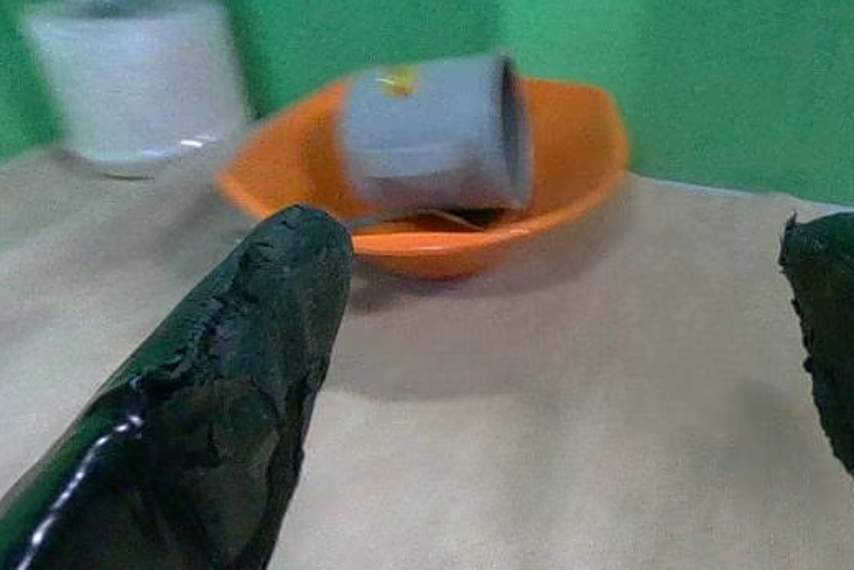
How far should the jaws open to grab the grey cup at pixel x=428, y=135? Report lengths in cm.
9.5 centimetres
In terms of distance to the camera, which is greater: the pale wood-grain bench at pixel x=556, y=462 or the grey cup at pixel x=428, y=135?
the grey cup
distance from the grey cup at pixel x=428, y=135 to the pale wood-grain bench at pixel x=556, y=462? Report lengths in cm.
14.8 centimetres
